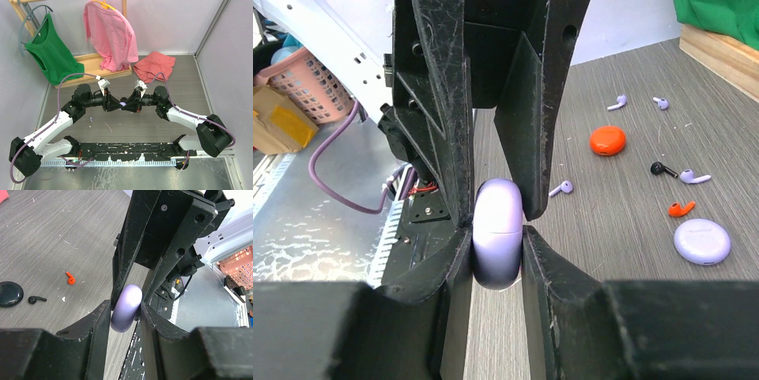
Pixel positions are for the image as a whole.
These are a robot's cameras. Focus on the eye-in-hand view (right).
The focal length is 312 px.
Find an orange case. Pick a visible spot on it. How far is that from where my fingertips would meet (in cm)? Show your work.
Where the fingertips would meet: at (496, 231), depth ≈ 14.9 cm
Orange case: at (607, 139), depth ≈ 43.2 cm
Ahead = object depth − fingertip depth = 43.2 − 14.9 = 28.3 cm
Right of the fingertips ≈ 15.0 cm
Down from the fingertips ≈ -9.3 cm
Total distance = √(ahead² + right² + down²) = √(28.3² + 15.0² + (-9.3)²) = 33.4 cm
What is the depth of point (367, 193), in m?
0.559
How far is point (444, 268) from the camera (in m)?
0.091
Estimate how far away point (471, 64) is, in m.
0.157
